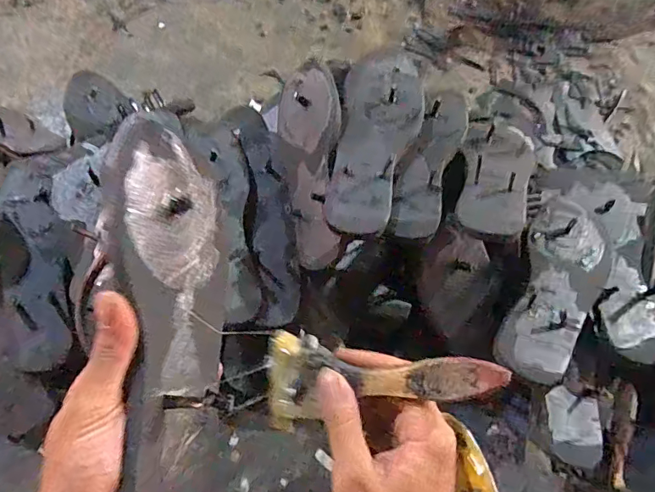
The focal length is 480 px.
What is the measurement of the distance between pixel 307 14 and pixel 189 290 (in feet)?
2.445

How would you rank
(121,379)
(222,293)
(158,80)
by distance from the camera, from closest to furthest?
(121,379)
(222,293)
(158,80)

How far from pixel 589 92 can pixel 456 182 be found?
52.1 cm

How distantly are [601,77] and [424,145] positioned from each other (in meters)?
0.550

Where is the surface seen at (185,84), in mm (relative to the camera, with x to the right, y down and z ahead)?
(-240, -271, 784)

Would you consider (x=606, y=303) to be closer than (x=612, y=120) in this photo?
Yes

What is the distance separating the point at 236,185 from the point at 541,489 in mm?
475

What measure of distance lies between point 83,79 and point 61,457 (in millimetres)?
586

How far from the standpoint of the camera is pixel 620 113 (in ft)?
2.811

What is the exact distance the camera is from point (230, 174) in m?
0.529

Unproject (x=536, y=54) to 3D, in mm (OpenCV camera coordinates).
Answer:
(386, -355, 914)

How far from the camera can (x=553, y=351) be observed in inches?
18.66

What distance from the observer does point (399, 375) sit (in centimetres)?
28.7

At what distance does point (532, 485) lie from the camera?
542 mm

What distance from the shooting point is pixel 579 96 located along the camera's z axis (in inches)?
34.27

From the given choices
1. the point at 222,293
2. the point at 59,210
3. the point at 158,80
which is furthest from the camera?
the point at 158,80

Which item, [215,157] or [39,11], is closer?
[215,157]

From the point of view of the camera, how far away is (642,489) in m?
0.546

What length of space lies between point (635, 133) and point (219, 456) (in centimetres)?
82.0

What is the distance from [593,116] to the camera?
846 millimetres

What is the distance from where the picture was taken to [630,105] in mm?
867

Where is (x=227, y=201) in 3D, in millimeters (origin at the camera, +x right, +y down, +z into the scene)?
(-110, -48, 512)
